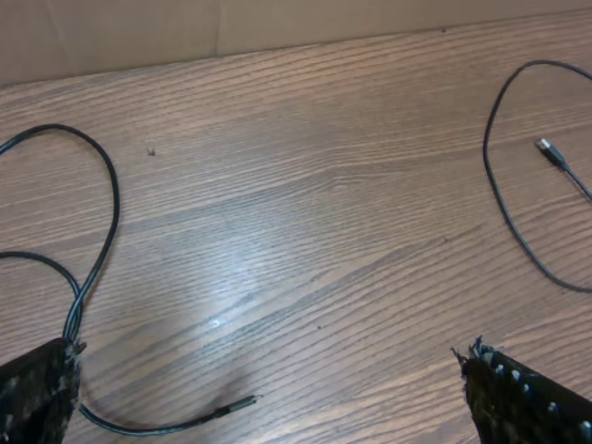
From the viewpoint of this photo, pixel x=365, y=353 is 391 mm away.
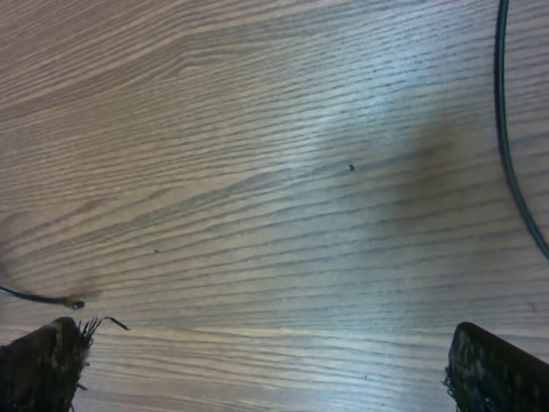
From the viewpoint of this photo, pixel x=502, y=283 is 226 mm away.
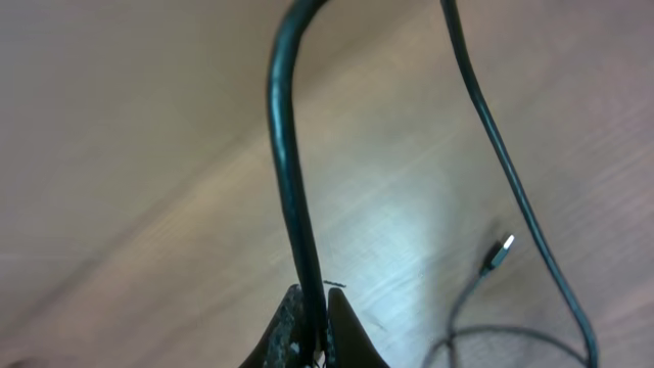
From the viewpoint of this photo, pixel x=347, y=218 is 389 mm away.
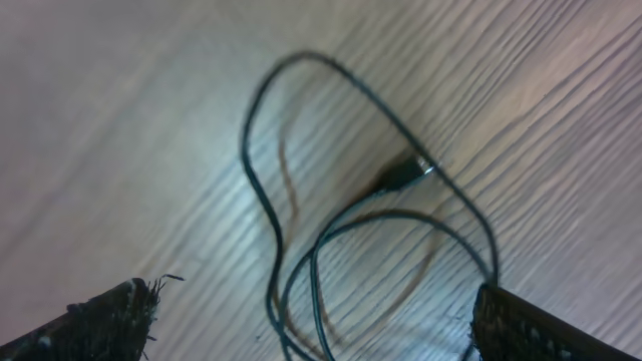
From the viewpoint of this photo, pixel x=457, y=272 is 240 mm away.
